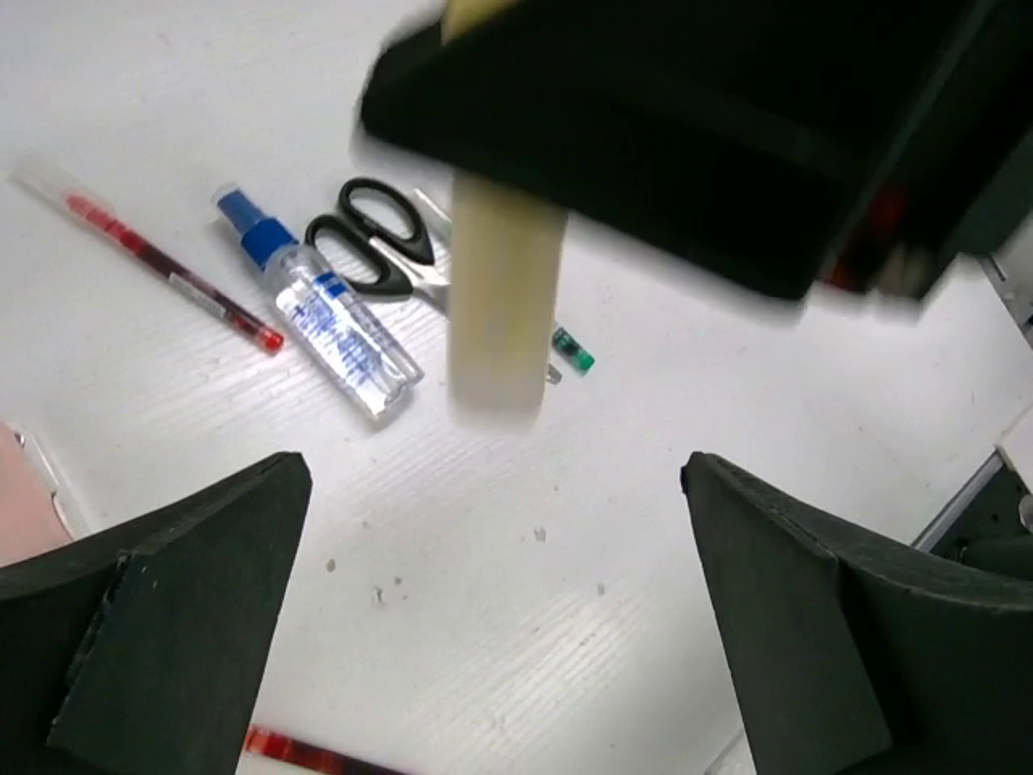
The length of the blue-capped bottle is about 0.13 metres.
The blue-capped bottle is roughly 0.04 metres across.
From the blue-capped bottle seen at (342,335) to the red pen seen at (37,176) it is 0.16 metres.
